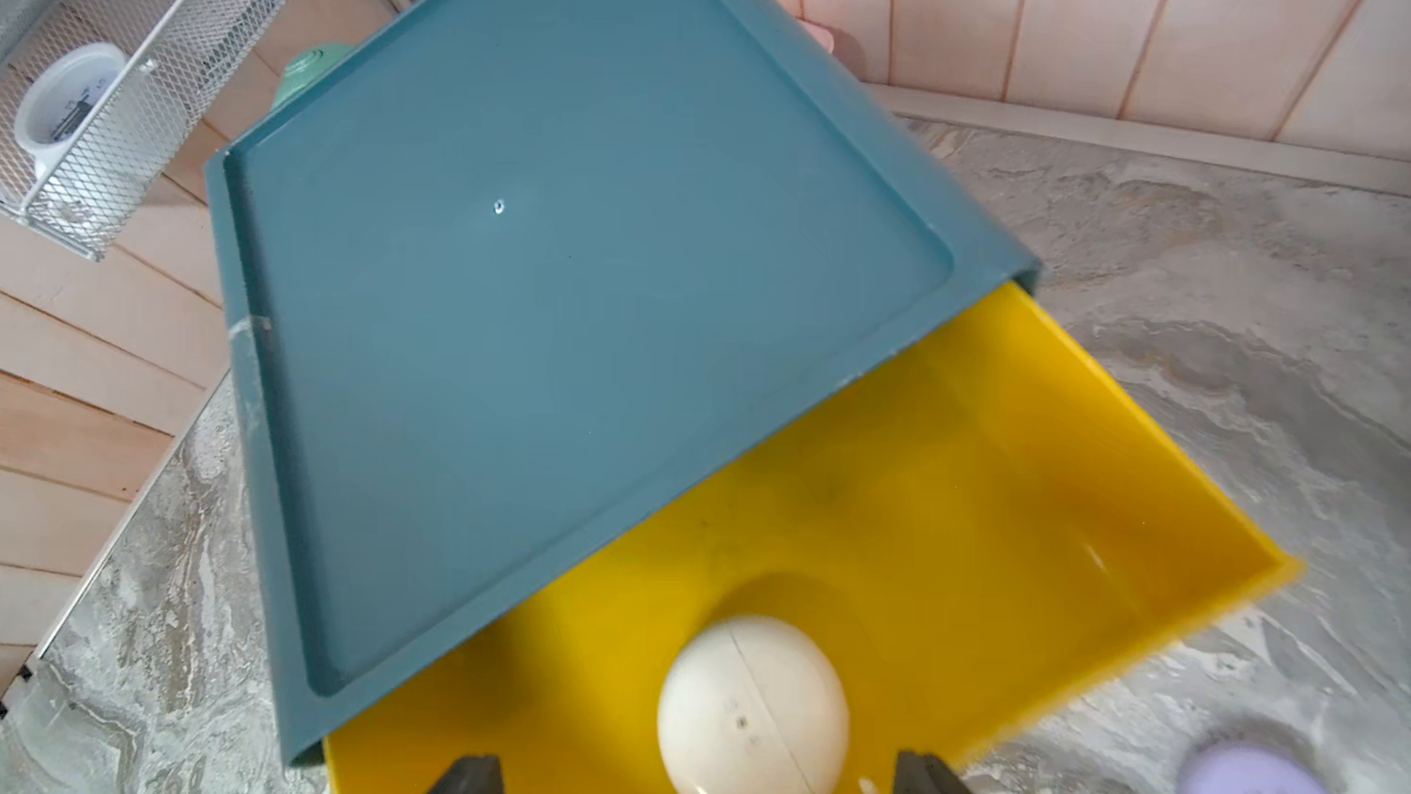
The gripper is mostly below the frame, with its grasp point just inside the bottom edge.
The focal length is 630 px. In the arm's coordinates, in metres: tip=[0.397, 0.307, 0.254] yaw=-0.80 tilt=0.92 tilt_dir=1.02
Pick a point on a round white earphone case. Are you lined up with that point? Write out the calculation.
Round white earphone case: pixel (750, 723)
Spot straight below the gripper: (771, 771)
Error right in the picture ≈ -0.005 m
Error up in the picture ≈ 0.009 m
Picture right, in the arm's axes = (cos(yaw), sin(yaw)) = (cos(-0.80), sin(-0.80)) = (0.697, -0.717)
Picture up, in the arm's axes = (-sin(yaw), cos(yaw)) = (0.717, 0.697)
Move = error right × picture right + error up × picture up = -0.005 × (0.697, -0.717) + 0.009 × (0.717, 0.697) = (0.003, 0.010) m
New position = tip + move = (0.397, 0.307) + (0.003, 0.010) = (0.400, 0.317) m
Length of the move = √(0.003² + 0.010²) = 0.010 m
Lined up (within 0.02 m)? 0.010 < 0.02, so yes
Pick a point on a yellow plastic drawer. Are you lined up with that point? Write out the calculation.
Yellow plastic drawer: pixel (1005, 507)
Spot straight below the gripper: (771, 771)
Error right in the picture ≈ 0.057 m
Error up in the picture ≈ 0.056 m
Picture right, in the arm's axes = (cos(yaw), sin(yaw)) = (cos(-0.80), sin(-0.80)) = (0.697, -0.717)
Picture up, in the arm's axes = (-sin(yaw), cos(yaw)) = (0.717, 0.697)
Move = error right × picture right + error up × picture up = 0.057 × (0.697, -0.717) + 0.056 × (0.717, 0.697) = (0.080, -0.002) m
New position = tip + move = (0.397, 0.307) + (0.080, -0.002) = (0.477, 0.305) m
Length of the move = √(0.080² + (-0.002)²) = 0.080 m
Lined up (within 0.02 m)? 0.080 ≥ 0.02, so no
